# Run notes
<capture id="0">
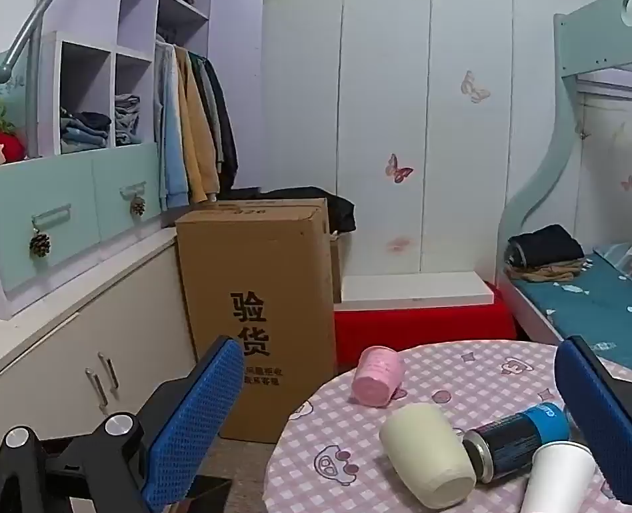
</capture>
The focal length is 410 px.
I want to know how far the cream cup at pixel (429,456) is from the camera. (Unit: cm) 34.4
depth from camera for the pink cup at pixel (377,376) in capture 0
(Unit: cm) 51.3
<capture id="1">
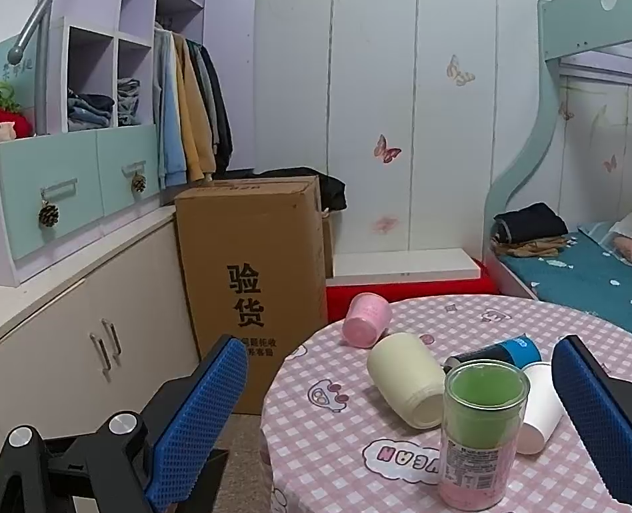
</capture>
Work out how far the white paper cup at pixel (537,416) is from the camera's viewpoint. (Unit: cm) 33.0
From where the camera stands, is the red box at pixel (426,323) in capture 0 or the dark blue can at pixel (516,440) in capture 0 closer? dark blue can
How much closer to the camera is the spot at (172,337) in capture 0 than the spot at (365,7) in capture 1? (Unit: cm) 42.2
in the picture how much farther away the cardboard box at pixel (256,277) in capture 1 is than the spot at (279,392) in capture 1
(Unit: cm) 76.2
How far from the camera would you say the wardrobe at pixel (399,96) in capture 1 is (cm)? 170.2
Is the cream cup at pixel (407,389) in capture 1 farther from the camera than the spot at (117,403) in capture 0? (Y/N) N.
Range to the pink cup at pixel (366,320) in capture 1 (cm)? 57.3
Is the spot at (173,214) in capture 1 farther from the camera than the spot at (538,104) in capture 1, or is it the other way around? spot at (538,104) in capture 1
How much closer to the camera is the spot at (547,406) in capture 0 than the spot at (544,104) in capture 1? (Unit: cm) 123.2
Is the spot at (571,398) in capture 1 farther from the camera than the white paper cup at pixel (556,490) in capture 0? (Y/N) N.
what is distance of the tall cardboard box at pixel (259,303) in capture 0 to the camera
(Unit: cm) 120.1
